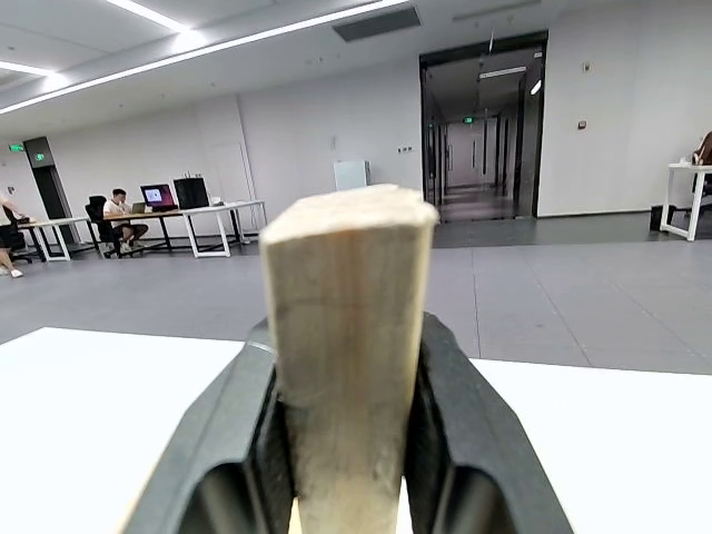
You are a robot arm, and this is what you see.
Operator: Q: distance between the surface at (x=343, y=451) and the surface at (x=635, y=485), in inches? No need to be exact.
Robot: 12 inches
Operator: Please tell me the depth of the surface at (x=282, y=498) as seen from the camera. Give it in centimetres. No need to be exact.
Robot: 7 centimetres
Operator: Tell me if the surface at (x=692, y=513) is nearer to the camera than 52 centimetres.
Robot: yep
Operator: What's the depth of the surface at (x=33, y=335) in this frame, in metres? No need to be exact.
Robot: 0.71 metres
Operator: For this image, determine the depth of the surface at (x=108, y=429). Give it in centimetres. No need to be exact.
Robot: 39 centimetres
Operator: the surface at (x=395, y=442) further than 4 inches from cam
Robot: nope
